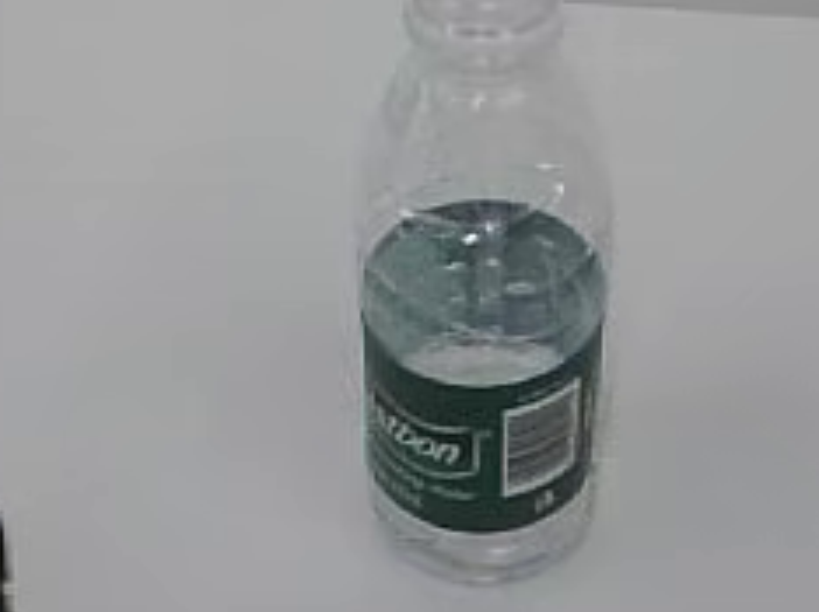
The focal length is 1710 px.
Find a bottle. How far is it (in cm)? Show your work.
Location: (477, 260)
Edges: (358, 250), (610, 250)
Apparent span = 610 - 358 = 252 px
Actual span ~ 5.6 cm
Distance = focal length * actual span / apparent span = 1710 * 5.6 / 252 = 38.0 cm
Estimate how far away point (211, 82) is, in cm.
59.7
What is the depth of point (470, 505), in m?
0.41
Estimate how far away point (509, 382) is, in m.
0.38
